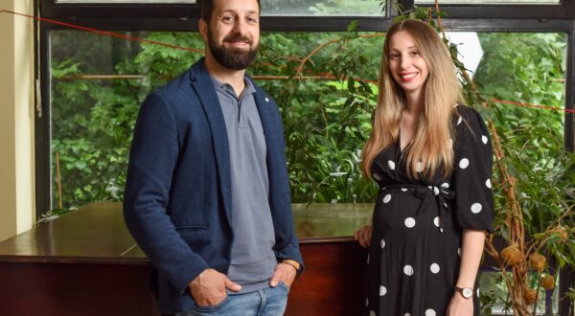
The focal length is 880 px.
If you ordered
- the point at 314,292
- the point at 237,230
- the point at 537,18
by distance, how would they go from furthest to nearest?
the point at 537,18
the point at 314,292
the point at 237,230

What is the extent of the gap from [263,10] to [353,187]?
1.07 meters

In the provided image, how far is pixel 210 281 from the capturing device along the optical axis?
2062 mm

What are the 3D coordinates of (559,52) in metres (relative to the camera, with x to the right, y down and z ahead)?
(1.48, -0.58, 4.83)

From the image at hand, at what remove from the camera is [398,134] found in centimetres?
246

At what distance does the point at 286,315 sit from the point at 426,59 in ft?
3.00

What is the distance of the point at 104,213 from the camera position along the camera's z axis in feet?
11.6

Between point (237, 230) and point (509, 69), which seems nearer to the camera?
point (237, 230)

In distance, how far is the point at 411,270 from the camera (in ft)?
7.73

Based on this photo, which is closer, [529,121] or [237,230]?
[237,230]

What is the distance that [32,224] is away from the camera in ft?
16.1

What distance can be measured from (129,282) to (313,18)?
8.43 ft

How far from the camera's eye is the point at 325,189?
15.4 feet

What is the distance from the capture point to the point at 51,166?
4973mm

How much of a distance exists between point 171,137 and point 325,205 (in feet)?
5.64

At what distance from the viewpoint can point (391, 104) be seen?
249 centimetres

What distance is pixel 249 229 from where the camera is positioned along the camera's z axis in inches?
84.9

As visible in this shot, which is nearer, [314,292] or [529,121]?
[314,292]

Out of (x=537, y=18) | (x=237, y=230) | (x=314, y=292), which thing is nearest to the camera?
(x=237, y=230)

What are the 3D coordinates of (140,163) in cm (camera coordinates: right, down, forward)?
(-34, 1, 204)

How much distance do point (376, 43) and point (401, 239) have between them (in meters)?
2.83

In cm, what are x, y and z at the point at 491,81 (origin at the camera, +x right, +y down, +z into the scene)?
(115, -43, 498)

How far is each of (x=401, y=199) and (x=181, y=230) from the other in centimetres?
64
